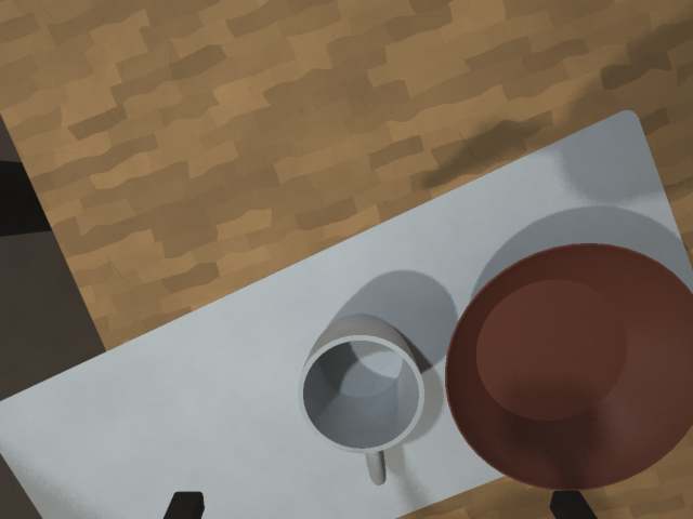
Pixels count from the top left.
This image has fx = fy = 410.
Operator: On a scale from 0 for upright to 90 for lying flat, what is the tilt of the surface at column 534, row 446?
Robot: 41°
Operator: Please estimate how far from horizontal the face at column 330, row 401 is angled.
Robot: 84°
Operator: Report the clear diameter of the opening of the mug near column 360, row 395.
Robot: 0.07 m
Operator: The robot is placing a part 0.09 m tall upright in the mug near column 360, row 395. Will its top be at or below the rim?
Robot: no
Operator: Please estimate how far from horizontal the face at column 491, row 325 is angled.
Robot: 1°
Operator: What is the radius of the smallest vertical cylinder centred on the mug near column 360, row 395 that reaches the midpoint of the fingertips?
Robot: 0.03 m
